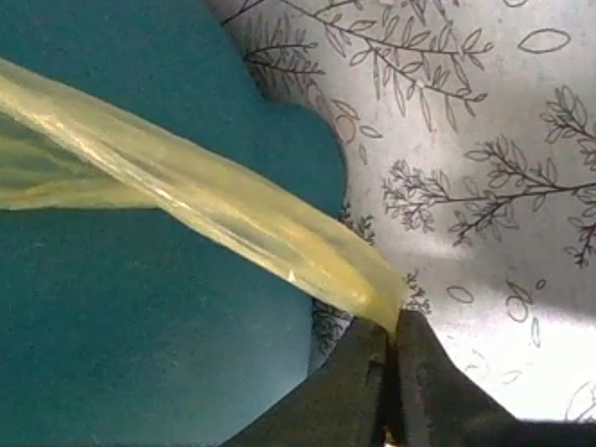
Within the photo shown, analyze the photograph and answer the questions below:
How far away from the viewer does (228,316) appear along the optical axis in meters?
0.151

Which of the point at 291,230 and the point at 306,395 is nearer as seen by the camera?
the point at 306,395

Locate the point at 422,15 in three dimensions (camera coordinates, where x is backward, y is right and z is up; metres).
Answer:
(-0.151, 0.027, 0.045)

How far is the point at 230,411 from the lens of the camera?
0.155m

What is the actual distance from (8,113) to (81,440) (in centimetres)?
5.9

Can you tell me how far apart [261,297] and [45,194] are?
52 millimetres

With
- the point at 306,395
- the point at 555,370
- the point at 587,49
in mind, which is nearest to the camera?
the point at 306,395

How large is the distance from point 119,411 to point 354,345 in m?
0.048

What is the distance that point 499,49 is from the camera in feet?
0.450

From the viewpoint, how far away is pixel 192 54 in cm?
16.6

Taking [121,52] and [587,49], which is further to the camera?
[121,52]

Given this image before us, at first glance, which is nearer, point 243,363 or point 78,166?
point 78,166

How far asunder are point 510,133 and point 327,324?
0.082 m

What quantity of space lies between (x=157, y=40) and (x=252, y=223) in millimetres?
52

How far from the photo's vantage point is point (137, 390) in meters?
0.136

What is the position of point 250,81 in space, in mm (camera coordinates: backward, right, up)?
(-182, -12, 36)

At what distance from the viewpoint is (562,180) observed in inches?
5.22

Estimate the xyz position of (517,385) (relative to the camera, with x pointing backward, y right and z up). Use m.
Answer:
(-0.154, 0.050, -0.037)

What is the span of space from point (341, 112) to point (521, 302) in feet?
0.222

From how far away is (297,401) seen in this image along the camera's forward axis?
9.4 cm

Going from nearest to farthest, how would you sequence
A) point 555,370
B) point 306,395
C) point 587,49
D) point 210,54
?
1. point 306,395
2. point 587,49
3. point 555,370
4. point 210,54

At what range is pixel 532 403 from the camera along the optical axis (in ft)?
0.500

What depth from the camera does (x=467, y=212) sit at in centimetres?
15.5
